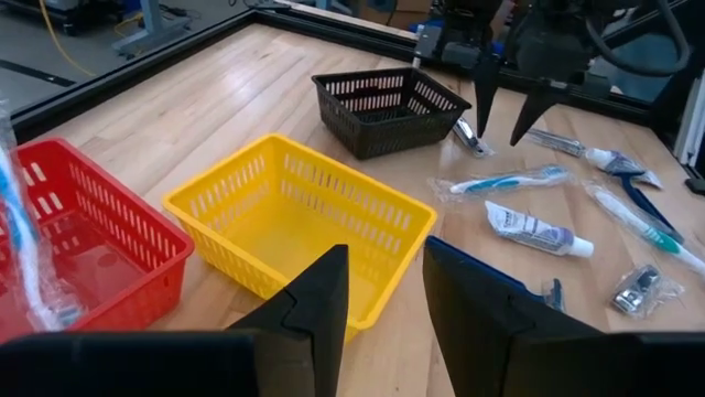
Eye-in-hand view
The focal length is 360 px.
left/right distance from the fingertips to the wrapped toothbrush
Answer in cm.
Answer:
left 19.4
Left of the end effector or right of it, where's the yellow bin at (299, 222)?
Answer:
left
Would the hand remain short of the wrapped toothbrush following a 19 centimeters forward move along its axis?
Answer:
nope
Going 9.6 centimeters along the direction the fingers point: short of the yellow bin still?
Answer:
yep
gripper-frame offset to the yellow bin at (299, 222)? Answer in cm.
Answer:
left 5.8; down 6.4; forward 18.1
